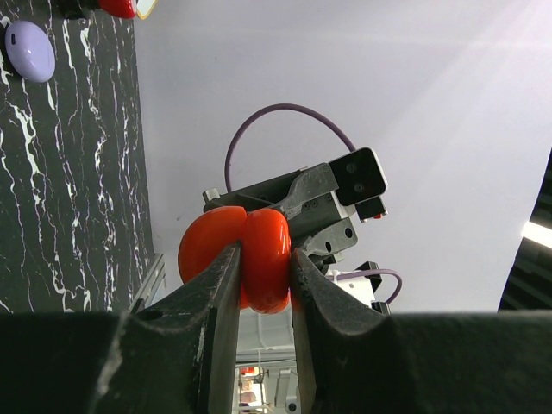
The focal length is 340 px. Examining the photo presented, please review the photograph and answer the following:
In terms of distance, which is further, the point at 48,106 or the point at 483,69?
the point at 483,69

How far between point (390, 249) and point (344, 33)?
525 millimetres

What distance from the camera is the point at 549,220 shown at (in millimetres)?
1986

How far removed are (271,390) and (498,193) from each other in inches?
31.99

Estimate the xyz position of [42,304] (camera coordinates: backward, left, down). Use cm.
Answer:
(-32.5, 22.1, 9.2)

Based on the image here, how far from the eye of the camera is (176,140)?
743mm

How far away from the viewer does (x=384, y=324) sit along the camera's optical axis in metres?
0.04

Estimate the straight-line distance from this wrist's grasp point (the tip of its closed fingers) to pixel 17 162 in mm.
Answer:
268

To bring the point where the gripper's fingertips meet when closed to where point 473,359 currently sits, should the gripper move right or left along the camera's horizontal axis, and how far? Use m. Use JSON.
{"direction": "right", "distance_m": 0.021}

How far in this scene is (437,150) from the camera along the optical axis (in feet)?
2.60

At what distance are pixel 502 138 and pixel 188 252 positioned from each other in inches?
35.21

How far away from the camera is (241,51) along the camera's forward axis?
705 millimetres

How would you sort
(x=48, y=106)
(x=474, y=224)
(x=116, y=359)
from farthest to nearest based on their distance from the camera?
(x=474, y=224), (x=48, y=106), (x=116, y=359)

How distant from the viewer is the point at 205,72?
2.326 ft

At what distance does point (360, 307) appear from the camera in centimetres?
8.0

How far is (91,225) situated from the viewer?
1.452 feet

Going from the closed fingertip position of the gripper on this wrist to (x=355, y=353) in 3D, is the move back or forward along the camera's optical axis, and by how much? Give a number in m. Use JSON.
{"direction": "back", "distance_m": 0.103}

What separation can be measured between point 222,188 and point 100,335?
76.4cm

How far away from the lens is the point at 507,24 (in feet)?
2.35

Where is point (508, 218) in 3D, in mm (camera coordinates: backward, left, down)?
(-869, -621, 24)

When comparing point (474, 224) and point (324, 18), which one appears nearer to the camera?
point (324, 18)

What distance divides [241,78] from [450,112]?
48.1 cm

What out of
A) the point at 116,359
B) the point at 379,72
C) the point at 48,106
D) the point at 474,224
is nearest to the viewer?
the point at 116,359

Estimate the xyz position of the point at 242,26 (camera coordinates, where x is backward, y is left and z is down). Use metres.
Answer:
(-0.692, 0.056, -0.378)

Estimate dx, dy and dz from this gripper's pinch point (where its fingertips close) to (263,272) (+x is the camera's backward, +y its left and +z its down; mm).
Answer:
(19, 1, 6)

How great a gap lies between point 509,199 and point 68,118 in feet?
3.17

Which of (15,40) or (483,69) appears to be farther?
(483,69)
